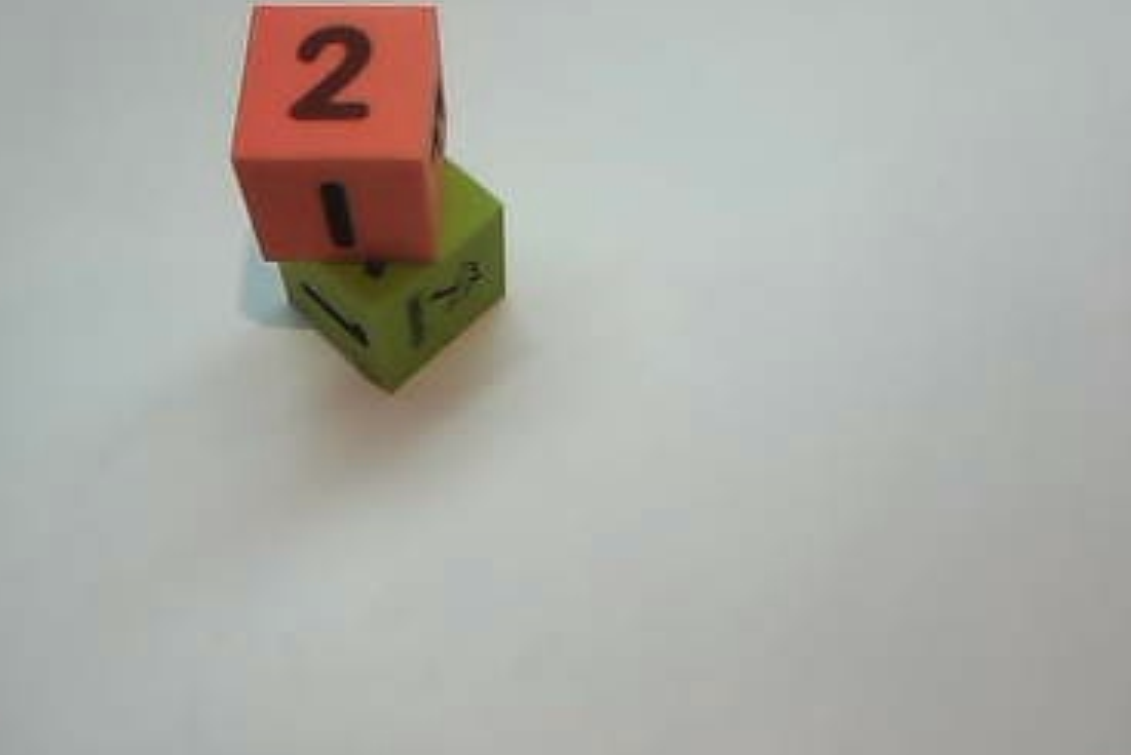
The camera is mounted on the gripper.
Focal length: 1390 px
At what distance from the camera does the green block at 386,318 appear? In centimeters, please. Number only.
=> 40.2
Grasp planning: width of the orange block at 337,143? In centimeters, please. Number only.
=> 5.4
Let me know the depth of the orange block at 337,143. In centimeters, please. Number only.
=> 36.0
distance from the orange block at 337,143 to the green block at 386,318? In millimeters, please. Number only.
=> 63
